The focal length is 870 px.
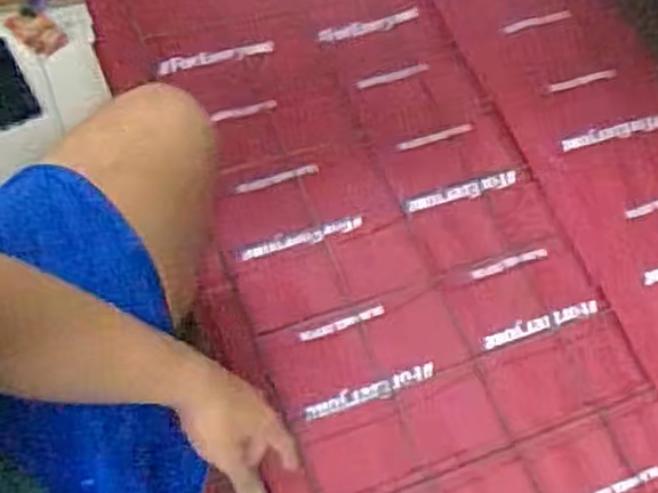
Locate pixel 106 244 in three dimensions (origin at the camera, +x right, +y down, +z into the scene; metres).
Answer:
(-0.168, -0.001, 0.663)

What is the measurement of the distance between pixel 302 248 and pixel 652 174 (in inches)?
17.45

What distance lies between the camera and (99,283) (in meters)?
0.66

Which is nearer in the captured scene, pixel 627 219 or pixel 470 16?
pixel 627 219

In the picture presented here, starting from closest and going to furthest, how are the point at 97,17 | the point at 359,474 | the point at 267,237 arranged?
the point at 359,474 → the point at 267,237 → the point at 97,17

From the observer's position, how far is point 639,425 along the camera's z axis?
3.024 ft

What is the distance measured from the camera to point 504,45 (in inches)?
44.70

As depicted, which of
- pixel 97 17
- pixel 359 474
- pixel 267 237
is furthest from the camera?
pixel 97 17

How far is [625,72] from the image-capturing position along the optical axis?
1119 mm

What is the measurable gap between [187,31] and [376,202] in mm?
328

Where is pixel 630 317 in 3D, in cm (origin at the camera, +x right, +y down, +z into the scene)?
(33.9, 8.0, 97.0)

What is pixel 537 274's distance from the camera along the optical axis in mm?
1001

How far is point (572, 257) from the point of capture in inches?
39.81

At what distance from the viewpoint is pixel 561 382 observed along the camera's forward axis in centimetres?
93.5

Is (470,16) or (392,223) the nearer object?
(392,223)

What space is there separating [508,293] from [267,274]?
0.28 m

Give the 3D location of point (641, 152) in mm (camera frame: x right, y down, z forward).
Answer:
(389, -117, 1072)

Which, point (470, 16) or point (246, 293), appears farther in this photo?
point (470, 16)

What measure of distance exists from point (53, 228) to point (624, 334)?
2.058ft

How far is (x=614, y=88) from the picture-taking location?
43.74 inches

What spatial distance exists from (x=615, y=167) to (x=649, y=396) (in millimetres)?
291

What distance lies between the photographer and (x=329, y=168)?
3.387 ft

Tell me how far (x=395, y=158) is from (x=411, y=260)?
145 mm
